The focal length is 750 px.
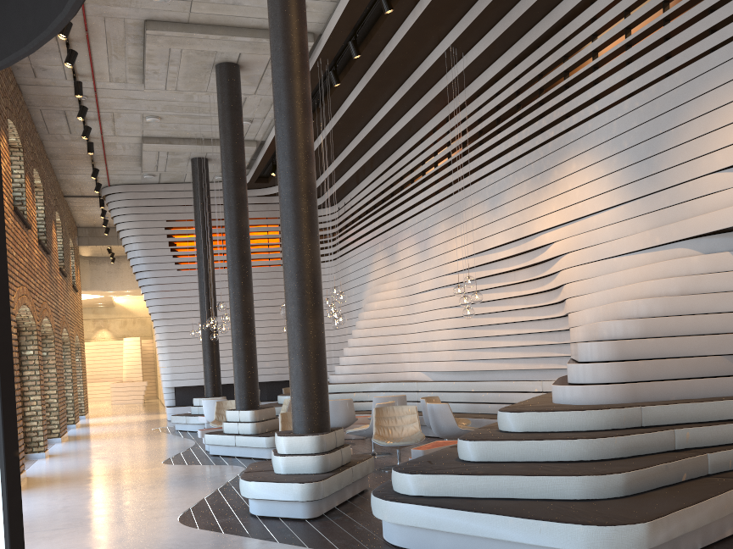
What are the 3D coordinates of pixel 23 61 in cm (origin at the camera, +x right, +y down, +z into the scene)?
(-515, -317, 1173)

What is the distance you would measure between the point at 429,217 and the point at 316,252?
239 inches

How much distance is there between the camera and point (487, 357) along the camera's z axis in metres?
11.8

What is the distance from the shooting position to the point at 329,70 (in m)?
12.6

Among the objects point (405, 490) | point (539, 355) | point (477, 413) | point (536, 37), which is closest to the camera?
point (405, 490)

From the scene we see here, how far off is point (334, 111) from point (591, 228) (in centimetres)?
688

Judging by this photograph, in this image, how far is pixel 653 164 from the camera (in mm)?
7536

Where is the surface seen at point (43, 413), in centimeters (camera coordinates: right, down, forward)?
(-556, 238, 1275)

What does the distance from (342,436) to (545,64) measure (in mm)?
5363

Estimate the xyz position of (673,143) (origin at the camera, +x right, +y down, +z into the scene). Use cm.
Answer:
(292, -123, 727)

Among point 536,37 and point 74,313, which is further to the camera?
point 74,313

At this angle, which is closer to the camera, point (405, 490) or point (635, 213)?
point (405, 490)

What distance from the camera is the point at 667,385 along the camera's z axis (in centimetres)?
611

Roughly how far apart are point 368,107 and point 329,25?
2692mm

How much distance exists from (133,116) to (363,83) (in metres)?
4.71

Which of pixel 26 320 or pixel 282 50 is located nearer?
pixel 282 50

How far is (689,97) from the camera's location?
23.2 feet

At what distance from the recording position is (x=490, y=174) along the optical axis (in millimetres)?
10922

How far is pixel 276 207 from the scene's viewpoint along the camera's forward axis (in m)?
20.1

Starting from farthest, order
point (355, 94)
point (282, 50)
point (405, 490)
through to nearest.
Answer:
point (355, 94) → point (282, 50) → point (405, 490)

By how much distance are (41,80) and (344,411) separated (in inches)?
284

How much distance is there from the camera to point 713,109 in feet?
22.3

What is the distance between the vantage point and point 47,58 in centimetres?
1168
